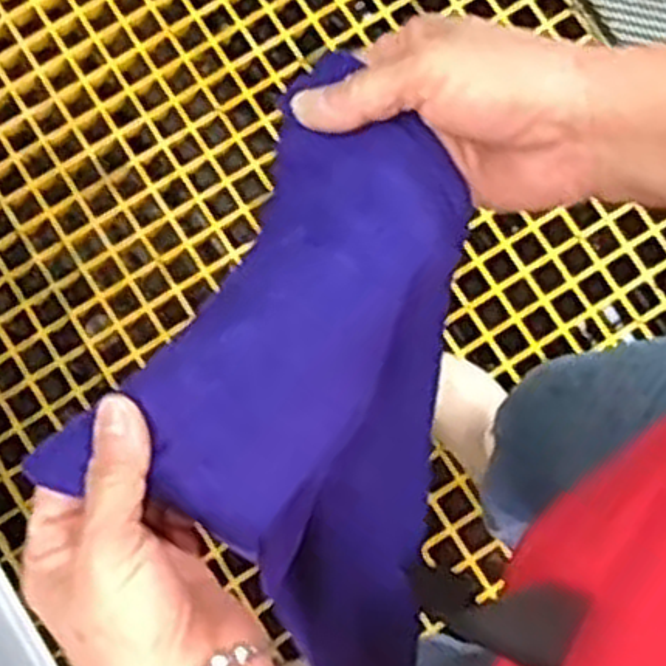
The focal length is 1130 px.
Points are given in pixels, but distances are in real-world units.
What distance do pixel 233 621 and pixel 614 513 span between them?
0.494ft

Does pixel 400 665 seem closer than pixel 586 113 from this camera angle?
No

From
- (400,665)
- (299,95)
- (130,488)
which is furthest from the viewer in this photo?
(400,665)

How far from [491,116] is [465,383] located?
0.916 m

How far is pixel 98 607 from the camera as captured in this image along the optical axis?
37.3cm

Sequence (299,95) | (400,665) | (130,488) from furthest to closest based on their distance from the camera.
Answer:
(400,665)
(299,95)
(130,488)

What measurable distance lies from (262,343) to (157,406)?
4.5cm

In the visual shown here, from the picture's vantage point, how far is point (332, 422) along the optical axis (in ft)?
1.459

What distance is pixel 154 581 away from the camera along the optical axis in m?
0.374

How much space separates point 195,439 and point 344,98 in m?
0.138

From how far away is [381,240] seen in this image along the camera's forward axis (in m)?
0.419

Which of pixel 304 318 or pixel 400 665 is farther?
pixel 400 665

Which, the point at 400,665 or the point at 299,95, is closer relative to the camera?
the point at 299,95

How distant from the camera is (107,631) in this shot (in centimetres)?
37.1

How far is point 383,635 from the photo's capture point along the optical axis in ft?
1.822

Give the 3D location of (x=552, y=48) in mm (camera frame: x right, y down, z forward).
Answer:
(77, -101, 404)

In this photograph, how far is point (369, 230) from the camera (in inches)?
16.35

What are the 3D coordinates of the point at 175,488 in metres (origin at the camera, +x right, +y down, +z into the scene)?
(-0.059, 0.058, 0.421)

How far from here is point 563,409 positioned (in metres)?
0.830

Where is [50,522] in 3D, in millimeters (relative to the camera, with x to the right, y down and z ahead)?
(-104, 70, 411)

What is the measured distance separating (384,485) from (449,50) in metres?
0.223

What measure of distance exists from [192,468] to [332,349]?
6.9cm

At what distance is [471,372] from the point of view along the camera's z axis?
1310 mm
